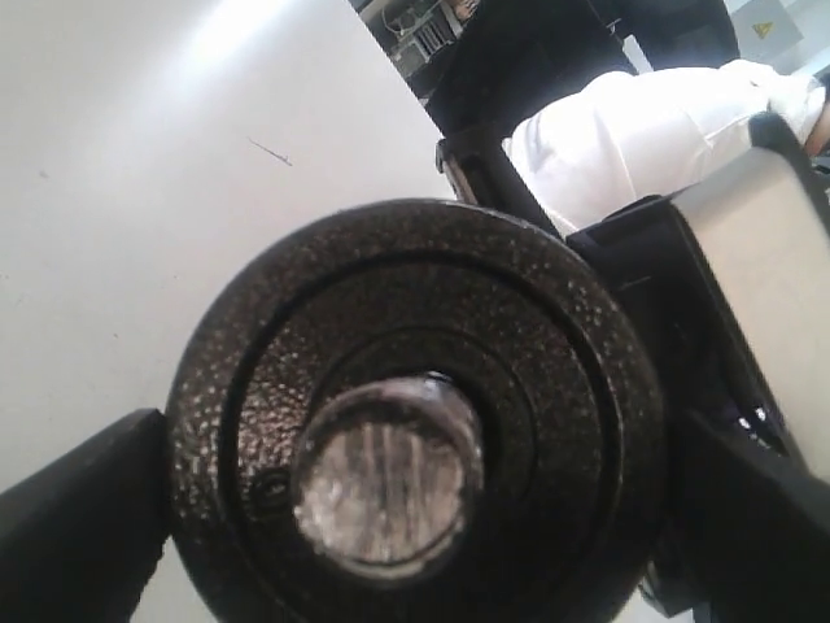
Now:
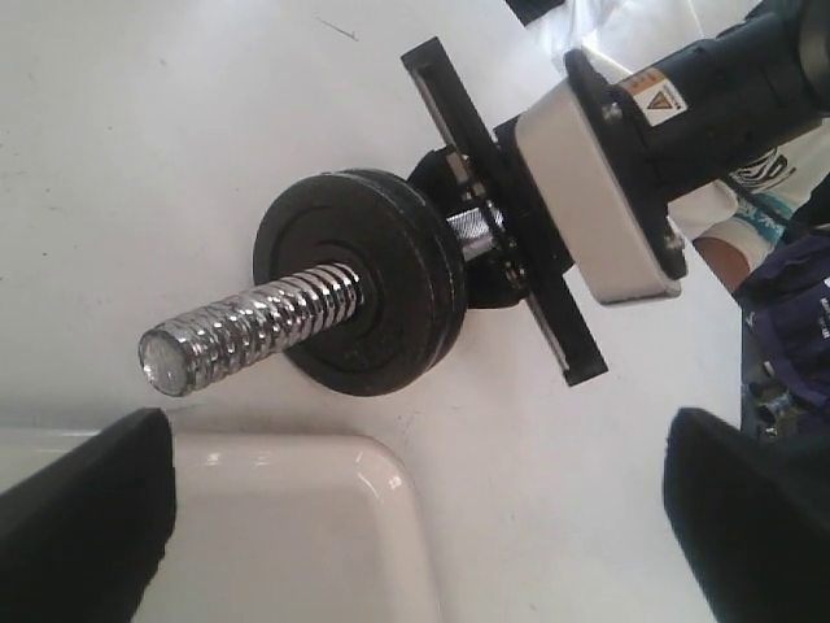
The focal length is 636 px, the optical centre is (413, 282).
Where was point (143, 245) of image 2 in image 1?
out of view
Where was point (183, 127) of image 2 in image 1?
[44, 256]
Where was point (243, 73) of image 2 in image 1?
[138, 194]
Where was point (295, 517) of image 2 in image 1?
out of view
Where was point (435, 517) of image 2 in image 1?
out of view
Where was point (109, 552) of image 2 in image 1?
on the gripper
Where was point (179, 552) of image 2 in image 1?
out of view
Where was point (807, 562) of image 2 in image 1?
on the gripper
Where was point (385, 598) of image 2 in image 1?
out of view
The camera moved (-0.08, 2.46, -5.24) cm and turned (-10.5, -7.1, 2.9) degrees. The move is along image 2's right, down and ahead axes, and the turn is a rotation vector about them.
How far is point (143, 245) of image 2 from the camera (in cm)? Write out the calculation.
In image 1: out of view, so can't triangulate
Depth by eye ≈ 26.3 cm
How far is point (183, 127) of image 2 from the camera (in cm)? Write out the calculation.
In image 1: (44, 256)
Lens distortion: small
Corrected for the turn = (44, 256) rotated by (10.5, 7.1, -2.9) degrees = (133, 158)
Parallax in x = 133 - 183 = -50 px
Pixels from centre = 133 - 413 = -280 px
Depth = (focal length * move right - pixels from centre * move ahead) / parallax = (636 * (-0.08) - (-280) * (-5.24)) / (-50) = (-50.88 - 1467.2) / (-50) = -1518.08 / (-50) = 30.4 cm
